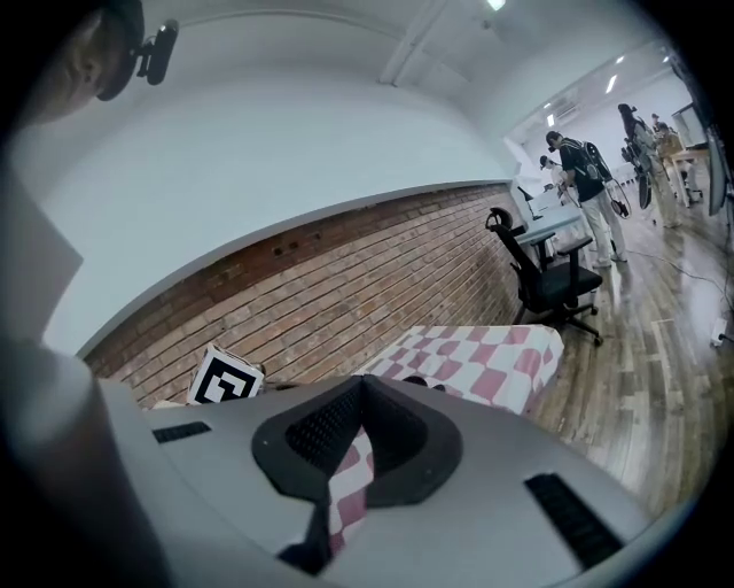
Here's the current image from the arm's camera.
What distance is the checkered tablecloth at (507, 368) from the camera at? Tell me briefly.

I'd say 31.9 centimeters.

